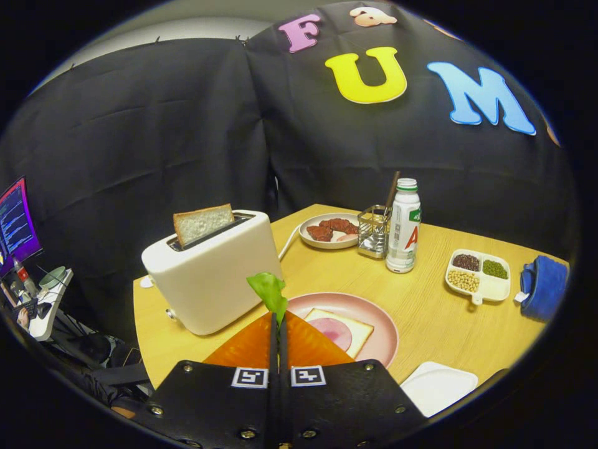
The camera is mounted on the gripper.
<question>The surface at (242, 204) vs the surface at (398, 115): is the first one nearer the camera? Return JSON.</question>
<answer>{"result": false}</answer>
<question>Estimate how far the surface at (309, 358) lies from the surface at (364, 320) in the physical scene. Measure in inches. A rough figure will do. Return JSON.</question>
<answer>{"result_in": 9}</answer>
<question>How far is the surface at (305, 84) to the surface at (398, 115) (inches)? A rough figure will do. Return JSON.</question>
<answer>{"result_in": 17}</answer>
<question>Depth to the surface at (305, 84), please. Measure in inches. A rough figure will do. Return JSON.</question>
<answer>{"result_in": 26}</answer>
